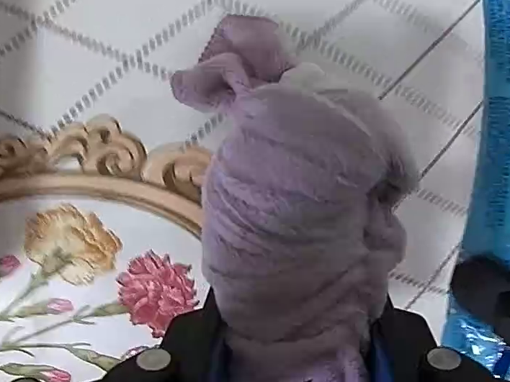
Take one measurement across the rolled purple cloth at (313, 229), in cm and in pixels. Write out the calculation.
Actual size ≈ 5.0 cm
Endpoints: (202, 245), (398, 217)
Size in pixels = sqrt((398 - 202)^2 + (245 - 217)^2) = 198 px
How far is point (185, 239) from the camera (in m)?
0.23
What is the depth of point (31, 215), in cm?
20.2
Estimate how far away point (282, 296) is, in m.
0.10
